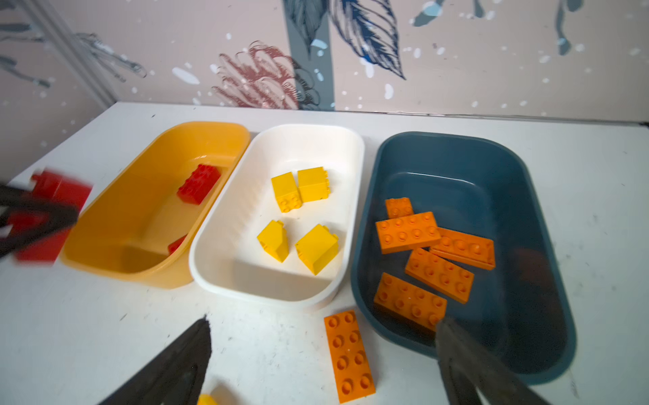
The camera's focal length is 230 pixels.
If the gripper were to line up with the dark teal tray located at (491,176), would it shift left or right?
right

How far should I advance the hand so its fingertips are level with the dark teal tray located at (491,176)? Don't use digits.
twenty-two centimetres

